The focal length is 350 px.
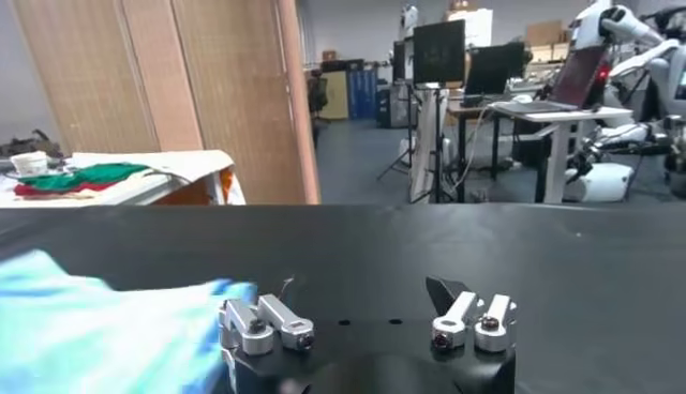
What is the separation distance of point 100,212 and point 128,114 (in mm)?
1675

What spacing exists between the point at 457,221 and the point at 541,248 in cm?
12.6

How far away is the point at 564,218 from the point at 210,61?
5.841 ft

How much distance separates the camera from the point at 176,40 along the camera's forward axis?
5.617ft

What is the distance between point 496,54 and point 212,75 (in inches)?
108.13

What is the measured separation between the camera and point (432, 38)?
2028 millimetres

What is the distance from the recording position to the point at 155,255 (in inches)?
20.30

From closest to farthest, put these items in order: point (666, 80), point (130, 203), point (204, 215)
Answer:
point (204, 215), point (130, 203), point (666, 80)

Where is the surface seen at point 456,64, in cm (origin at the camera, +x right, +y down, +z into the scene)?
(62.4, -77.7, 197.3)

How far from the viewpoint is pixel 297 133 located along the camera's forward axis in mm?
1936

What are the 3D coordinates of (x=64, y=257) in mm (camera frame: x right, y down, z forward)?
(-432, 84, 538)

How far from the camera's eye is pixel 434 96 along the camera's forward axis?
2.222 metres

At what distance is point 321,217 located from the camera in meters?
0.587

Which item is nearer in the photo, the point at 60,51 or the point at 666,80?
the point at 666,80

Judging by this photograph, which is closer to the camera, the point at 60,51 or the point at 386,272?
the point at 386,272

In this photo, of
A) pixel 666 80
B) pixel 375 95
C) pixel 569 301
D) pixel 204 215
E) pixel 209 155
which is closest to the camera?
pixel 569 301

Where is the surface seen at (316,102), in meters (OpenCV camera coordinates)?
(-0.491, -1.744, 6.111)

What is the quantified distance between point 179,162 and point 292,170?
99.5 centimetres

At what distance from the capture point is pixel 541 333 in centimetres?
30.3

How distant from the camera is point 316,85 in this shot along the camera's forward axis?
6.077 meters

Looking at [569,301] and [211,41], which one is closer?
[569,301]

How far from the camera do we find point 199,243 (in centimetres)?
54.1

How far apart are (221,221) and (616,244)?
58.3cm
